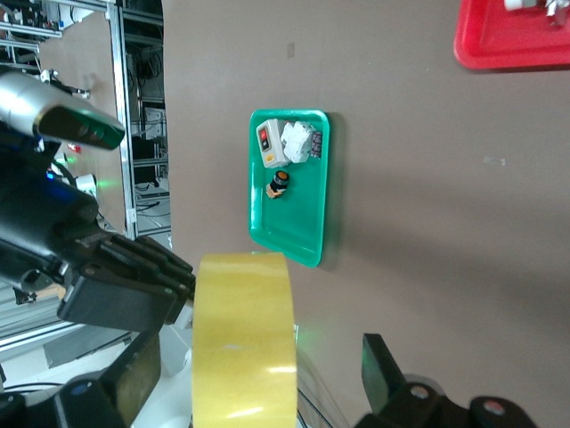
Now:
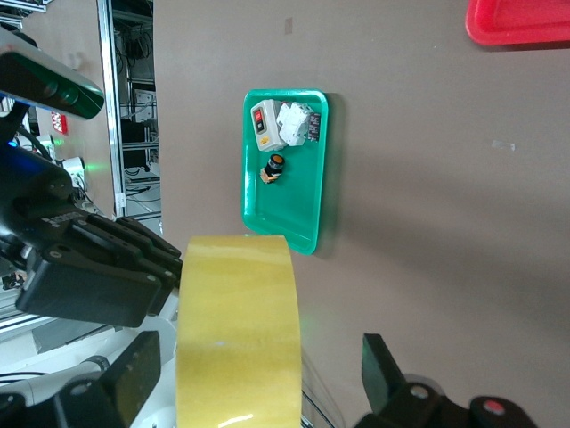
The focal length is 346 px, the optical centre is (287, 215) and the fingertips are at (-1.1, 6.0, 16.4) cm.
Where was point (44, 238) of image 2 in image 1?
[78, 257]
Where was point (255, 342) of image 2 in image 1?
[257, 345]
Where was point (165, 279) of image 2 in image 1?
[180, 292]
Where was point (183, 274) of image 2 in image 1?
[197, 287]
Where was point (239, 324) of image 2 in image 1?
[245, 327]
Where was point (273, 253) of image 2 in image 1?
[275, 268]
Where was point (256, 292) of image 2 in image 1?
[260, 300]
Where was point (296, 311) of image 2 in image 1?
[292, 318]
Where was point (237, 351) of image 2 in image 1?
[242, 352]
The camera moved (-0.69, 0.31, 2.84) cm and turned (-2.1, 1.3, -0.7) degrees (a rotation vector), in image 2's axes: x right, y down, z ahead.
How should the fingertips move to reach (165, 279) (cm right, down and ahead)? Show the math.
Same point in image 1: (180, 292)
Lens distortion: small
Corrected for the turn = (180, 292) rotated by (2.1, -1.3, 0.7) degrees = (171, 278)
Shift in x = 171 − 165 = 6 px, too small to triangulate
Depth ≈ 20.8 cm
Right of the camera = (x − centre x) × depth ÷ focal length = (165 − 287) × 20.8 ÷ 346 = -7.3 cm
Down from the camera = (y − centre y) × depth ÷ focal length = (279 − 215) × 20.8 ÷ 346 = 3.8 cm
From the fingertips = (right, down, depth) − fingertips = (-7.3, 3.8, 20.8) − (-1.1, 6.0, 16.4) = (-6.2, -2.2, 4.4) cm
Would the fingertips close on that exact spot? no
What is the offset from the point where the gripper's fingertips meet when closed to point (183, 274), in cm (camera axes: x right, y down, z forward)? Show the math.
Same point in image 1: (197, 287)
Lens distortion: small
Corrected for the turn = (197, 287) rotated by (2.1, -1.3, 0.7) degrees = (188, 273)
Shift in x = 188 − 183 = 5 px, too small to triangulate
Depth ≈ 16.8 cm
Right of the camera = (x − centre x) × depth ÷ focal length = (183 − 287) × 16.8 ÷ 346 = -5.0 cm
Down from the camera = (y − centre y) × depth ÷ focal length = (274 − 215) × 16.8 ÷ 346 = 2.9 cm
From the fingertips = (right, down, depth) − fingertips = (-5.0, 2.9, 16.8) − (-1.1, 6.0, 16.4) = (-3.9, -3.1, 0.4) cm
Would the fingertips close on that exact spot? no
